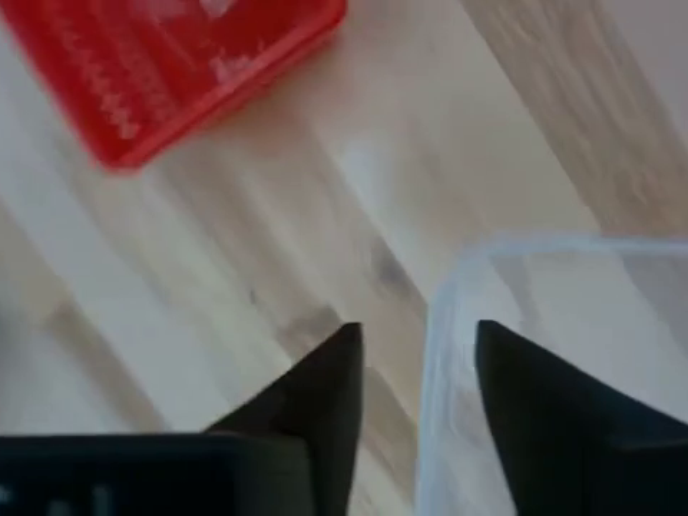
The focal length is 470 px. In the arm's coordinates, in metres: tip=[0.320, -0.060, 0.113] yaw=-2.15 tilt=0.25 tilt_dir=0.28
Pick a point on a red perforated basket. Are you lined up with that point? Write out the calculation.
Red perforated basket: pixel (149, 65)
Where the gripper would land: (445, 255)
Error right in the picture ≈ -0.143 m
Error up in the picture ≈ 0.092 m
Picture right, in the arm's axes = (cos(yaw), sin(yaw)) = (cos(-2.15), sin(-2.15)) = (-0.547, -0.837)
Picture up, in the arm's axes = (-sin(yaw), cos(yaw)) = (0.837, -0.547)
Move = error right × picture right + error up × picture up = -0.143 × (-0.547, -0.837) + 0.092 × (0.837, -0.547) = (0.155, 0.069) m
Target = tip + move = (0.320, -0.060) + (0.155, 0.069) = (0.475, 0.009) m
Length of the move = √(0.155² + 0.069²) = 0.170 m
Lined up (within 0.02 m)? 0.170 ≥ 0.02, so no
